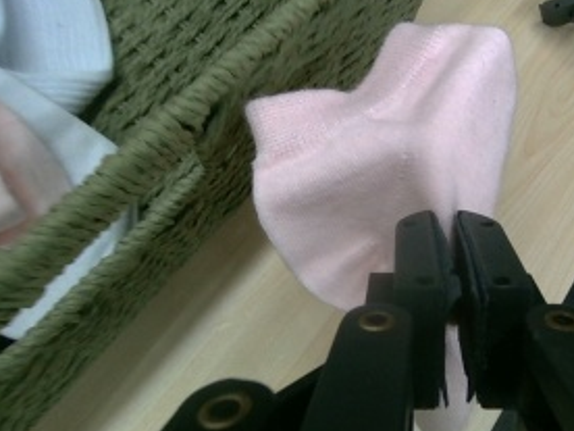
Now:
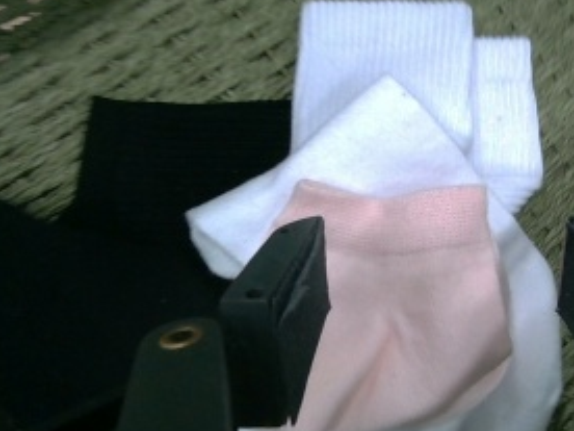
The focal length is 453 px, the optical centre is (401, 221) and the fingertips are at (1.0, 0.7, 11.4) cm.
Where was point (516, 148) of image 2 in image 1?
[84, 52]
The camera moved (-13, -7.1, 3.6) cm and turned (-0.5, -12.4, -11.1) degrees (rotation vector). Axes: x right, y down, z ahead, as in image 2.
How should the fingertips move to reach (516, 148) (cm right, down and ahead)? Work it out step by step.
Match in image 1: (84, 52)
Lens distortion: small
Without the rotation = (84, 52) rotated by (0.5, 12.4, 11.1) degrees = (244, 23)
Parallax in x = 244 − 516 = -272 px
Pixels from centre = 244 − 401 = -157 px
Depth = (focal length × move right − pixels from centre × move ahead) ÷ parallax = (453 × (-13) − (-157) × 3.6) ÷ (-272) = (-5889 − (-565.2)) ÷ (-272) = -5323.8 ÷ (-272) = 19.6 cm
Right of the camera = (x − centre x) × depth ÷ focal length = (516 − 401) × 19.6 ÷ 453 = 5.0 cm
Down from the camera = (y − centre y) × depth ÷ focal length = (148 − 221) × 19.6 ÷ 453 = -3.2 cm
From the fingertips = (right, down, depth) − fingertips = (5.0, -3.2, 19.6) − (1.0, 0.7, 11.4) = (4.0, -3.9, 8.2) cm
If I closed now, would that point be between the fingertips? no
